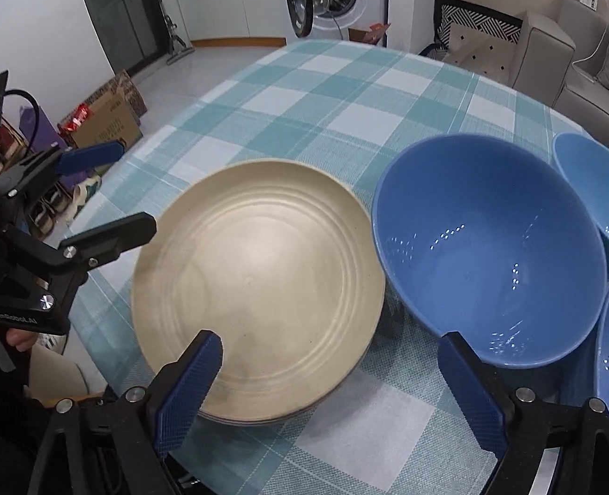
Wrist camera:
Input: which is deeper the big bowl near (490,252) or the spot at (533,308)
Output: big bowl near (490,252)
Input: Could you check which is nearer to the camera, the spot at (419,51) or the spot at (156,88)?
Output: spot at (419,51)
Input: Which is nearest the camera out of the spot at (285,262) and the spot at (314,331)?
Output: spot at (314,331)
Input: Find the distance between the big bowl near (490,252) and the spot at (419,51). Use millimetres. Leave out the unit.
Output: 1585
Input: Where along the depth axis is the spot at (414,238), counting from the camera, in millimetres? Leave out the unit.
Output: 202
